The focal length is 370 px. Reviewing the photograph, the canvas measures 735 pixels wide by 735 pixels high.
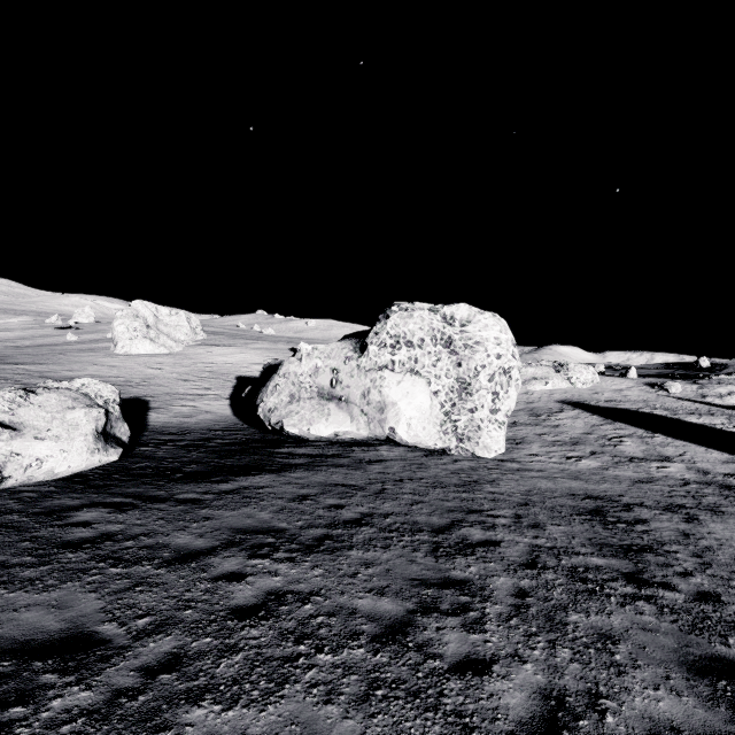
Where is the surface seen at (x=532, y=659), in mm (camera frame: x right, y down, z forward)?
(2319, 4113, 5172)

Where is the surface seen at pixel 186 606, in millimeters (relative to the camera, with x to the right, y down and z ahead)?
(-2747, 3637, 5582)

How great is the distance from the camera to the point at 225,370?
1775 inches

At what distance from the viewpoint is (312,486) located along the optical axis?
12.0 m

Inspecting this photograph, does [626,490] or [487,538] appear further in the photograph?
[626,490]

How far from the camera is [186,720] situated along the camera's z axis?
382cm

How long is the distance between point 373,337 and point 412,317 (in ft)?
7.29

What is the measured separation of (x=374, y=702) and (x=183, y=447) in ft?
49.3

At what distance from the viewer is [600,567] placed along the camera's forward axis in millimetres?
8070

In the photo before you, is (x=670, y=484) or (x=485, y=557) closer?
(x=485, y=557)

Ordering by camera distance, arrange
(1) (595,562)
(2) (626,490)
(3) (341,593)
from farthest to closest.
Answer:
(2) (626,490)
(1) (595,562)
(3) (341,593)

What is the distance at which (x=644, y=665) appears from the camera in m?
5.27

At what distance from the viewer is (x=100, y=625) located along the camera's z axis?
5.03 meters

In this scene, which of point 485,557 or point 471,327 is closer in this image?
point 485,557

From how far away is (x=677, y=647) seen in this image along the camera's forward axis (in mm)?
5738

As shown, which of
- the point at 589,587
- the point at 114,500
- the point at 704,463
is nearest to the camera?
the point at 589,587

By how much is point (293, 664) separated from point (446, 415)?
1312 cm

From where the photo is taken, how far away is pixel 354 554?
770 centimetres

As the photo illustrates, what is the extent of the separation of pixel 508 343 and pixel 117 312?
5468cm

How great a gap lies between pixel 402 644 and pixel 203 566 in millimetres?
3812

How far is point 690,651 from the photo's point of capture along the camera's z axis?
5.66 metres

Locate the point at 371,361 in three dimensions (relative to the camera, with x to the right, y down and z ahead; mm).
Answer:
(192, -301, 17516)

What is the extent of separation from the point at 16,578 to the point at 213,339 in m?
62.9
